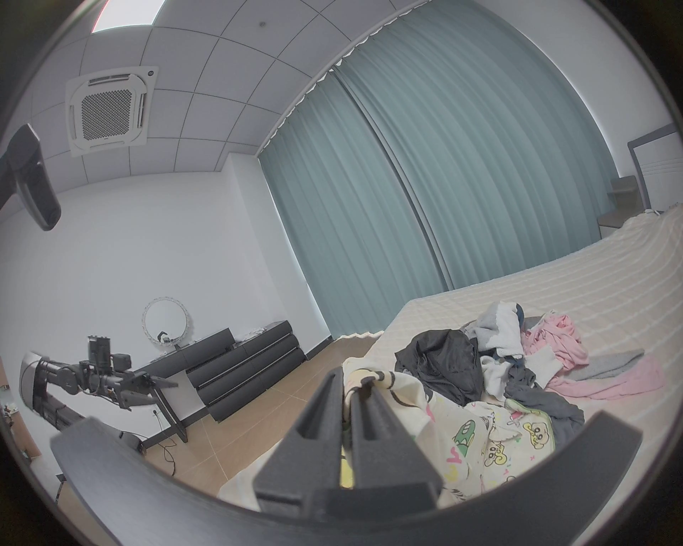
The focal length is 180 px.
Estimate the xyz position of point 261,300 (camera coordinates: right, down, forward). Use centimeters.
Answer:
(-102.5, 34.6, 224.5)

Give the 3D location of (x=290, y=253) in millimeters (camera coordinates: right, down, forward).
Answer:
(-657, -261, 2341)

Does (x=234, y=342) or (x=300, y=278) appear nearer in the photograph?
(x=234, y=342)

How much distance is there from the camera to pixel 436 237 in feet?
4.369

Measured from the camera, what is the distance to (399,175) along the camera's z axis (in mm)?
1359

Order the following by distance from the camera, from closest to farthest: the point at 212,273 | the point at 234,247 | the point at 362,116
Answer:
1. the point at 362,116
2. the point at 212,273
3. the point at 234,247

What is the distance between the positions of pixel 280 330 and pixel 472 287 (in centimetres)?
186.9

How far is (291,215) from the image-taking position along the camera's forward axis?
2.233 metres

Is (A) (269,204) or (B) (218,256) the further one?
(A) (269,204)

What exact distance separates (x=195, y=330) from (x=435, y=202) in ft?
8.342

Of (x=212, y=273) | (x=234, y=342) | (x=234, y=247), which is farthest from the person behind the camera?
(x=234, y=247)

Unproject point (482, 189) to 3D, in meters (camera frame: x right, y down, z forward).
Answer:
(0.997, -0.592, 1.032)

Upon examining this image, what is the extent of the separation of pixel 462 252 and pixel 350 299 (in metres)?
1.226

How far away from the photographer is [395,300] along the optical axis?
5.617 ft

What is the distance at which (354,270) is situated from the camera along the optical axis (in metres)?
1.896

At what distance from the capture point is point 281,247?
225.5 centimetres

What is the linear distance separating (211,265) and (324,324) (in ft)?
5.221

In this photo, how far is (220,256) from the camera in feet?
6.599

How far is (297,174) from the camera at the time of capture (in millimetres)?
2006

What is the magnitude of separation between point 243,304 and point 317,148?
1.986 m

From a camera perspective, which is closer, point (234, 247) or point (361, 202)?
point (361, 202)

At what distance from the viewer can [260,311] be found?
2.185m

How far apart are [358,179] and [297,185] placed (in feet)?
2.800
